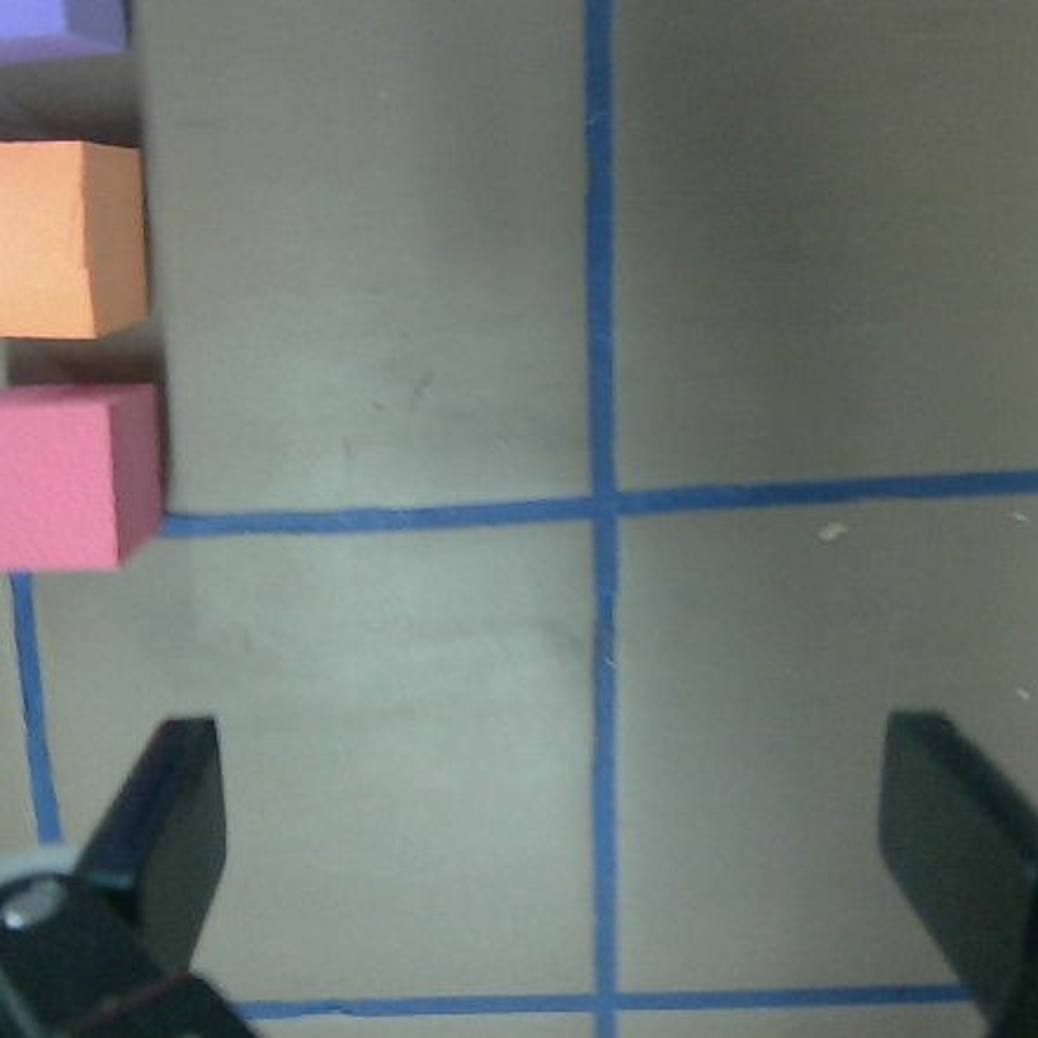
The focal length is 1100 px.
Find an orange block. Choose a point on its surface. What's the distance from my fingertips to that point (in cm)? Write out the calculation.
Where the fingertips would meet: pixel (550, 736), depth ≈ 15.9 cm
Orange block: pixel (24, 227), depth ≈ 34.9 cm
Ahead = object depth - fingertip depth = 34.9 - 15.9 = 19.0 cm
Right of the fingertips ≈ -15.3 cm
Down from the fingertips ≈ -11.6 cm
Distance = sqrt(ahead^2 + right^2 + down^2) = sqrt(19.0^2 + (-15.3)^2 + (-11.6)^2) = 27.0 cm
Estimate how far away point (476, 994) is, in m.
0.47
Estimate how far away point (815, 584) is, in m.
0.42
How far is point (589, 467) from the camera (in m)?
0.41
